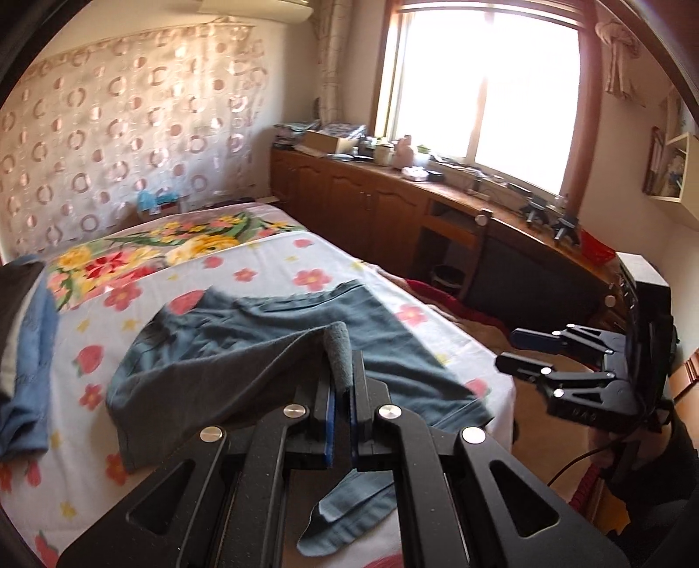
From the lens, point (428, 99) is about 57 inches away.
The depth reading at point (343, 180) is 62 inches.
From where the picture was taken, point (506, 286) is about 27 inches away.
